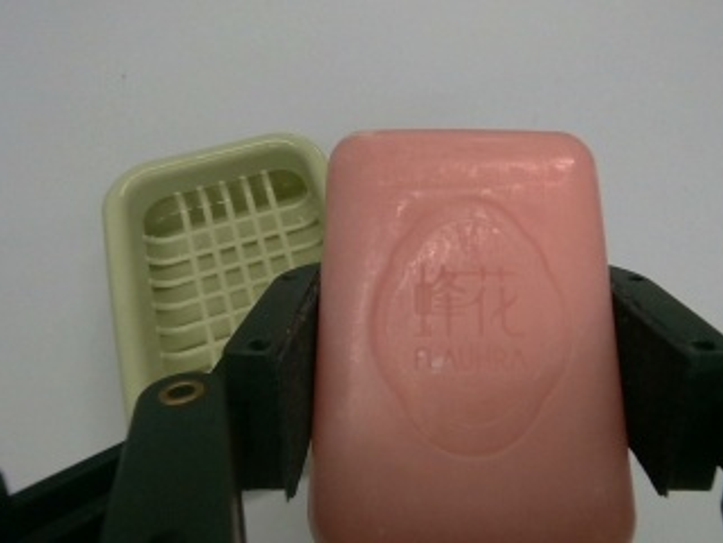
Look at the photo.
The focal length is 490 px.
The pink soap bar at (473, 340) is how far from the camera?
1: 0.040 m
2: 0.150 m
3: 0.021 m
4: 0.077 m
4
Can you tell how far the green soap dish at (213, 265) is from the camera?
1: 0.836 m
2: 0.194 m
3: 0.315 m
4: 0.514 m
2
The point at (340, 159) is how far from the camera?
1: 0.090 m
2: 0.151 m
1
